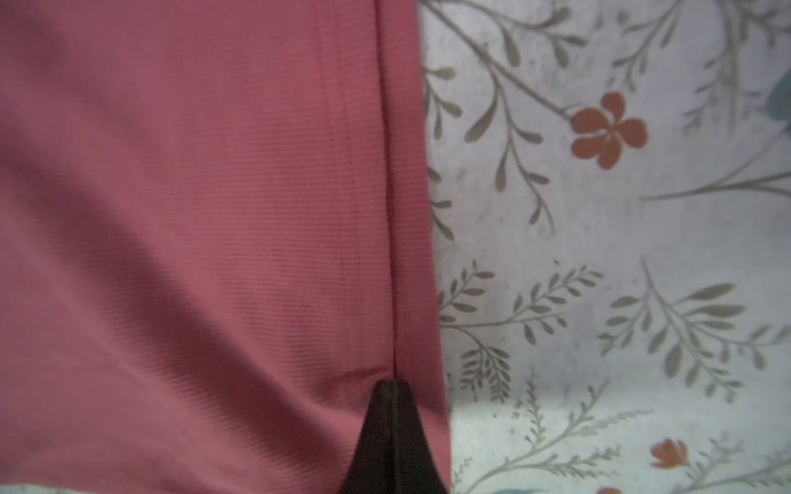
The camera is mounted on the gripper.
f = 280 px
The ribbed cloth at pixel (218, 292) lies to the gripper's left.
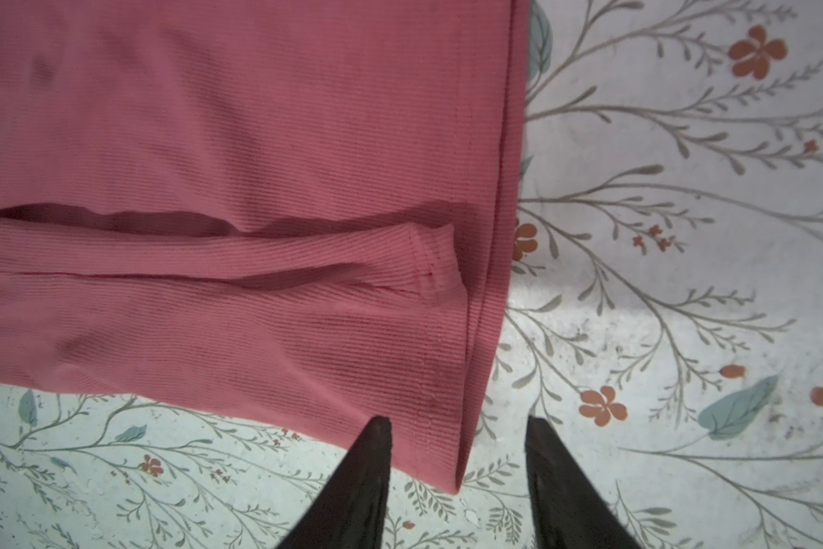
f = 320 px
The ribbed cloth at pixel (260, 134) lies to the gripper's left.
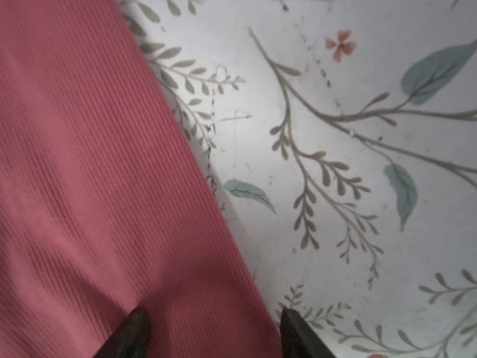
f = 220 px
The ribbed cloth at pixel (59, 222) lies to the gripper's left.
